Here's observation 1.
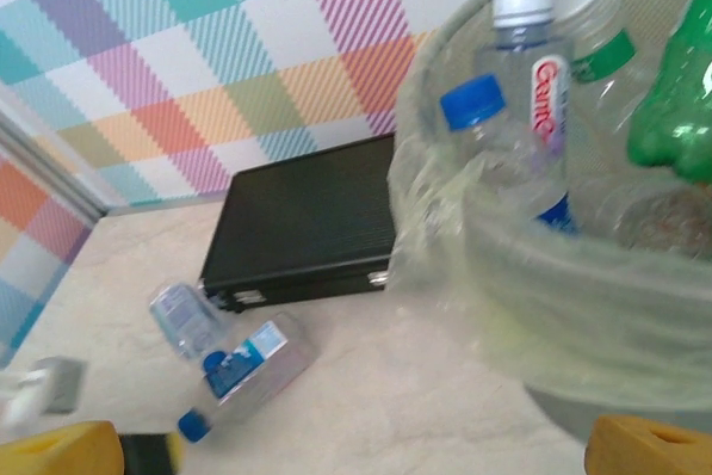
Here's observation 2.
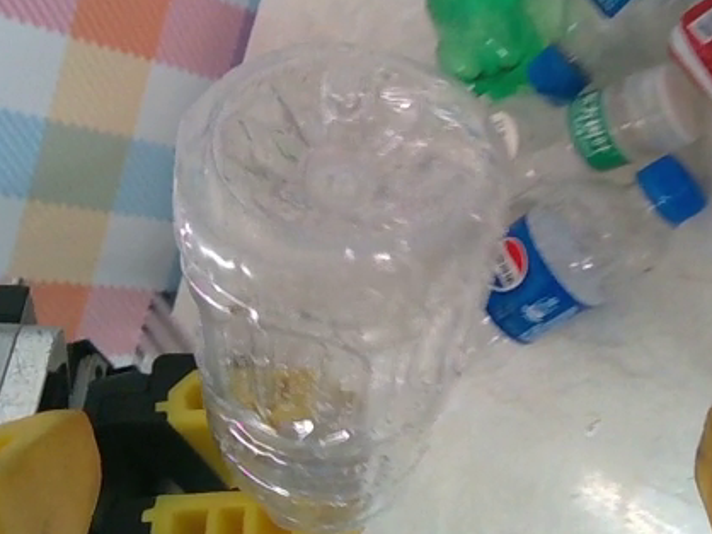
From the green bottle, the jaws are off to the left as seen in the photo.
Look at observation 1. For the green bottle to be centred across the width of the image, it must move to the left.
